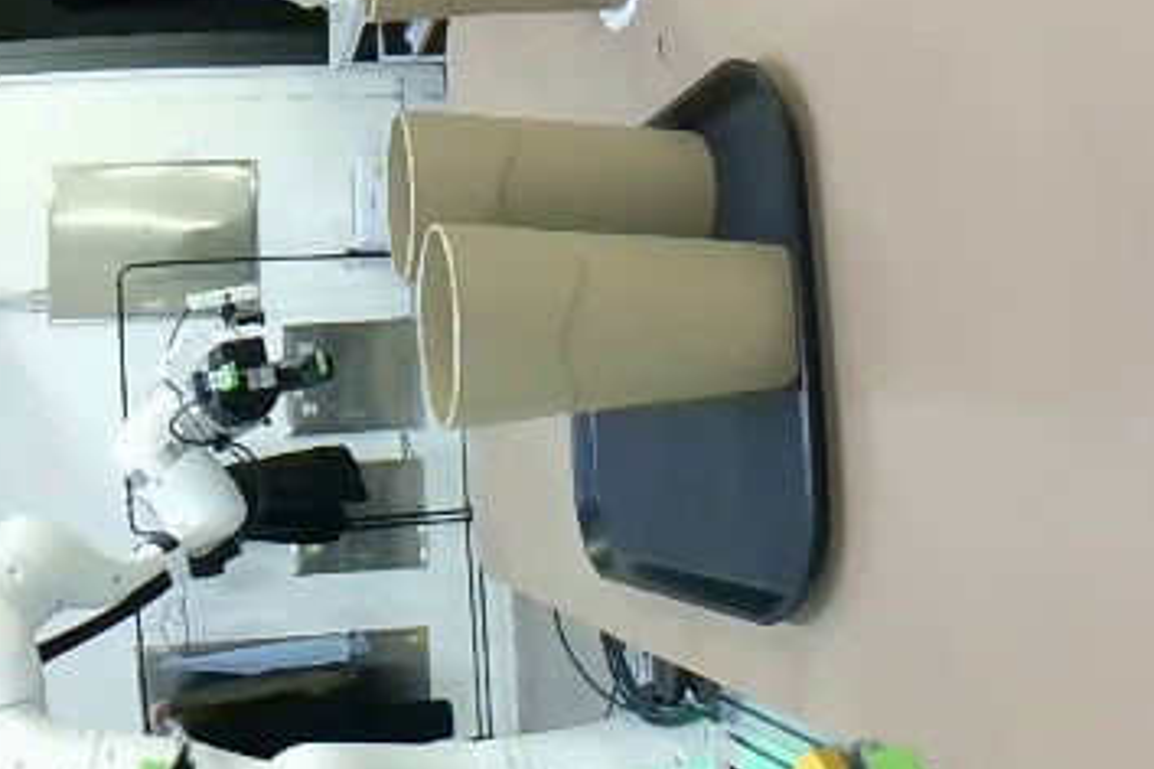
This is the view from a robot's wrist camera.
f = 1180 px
Can you estimate how wide the gripped matte khaki-tan tapered tumbler located at [536, 320] actually is?
About 70 mm.

how big is the gripped matte khaki-tan tapered tumbler located at [536, 320] lengthwise
About 167 mm.

Depth to the gripped matte khaki-tan tapered tumbler located at [536, 320], please.
About 456 mm.

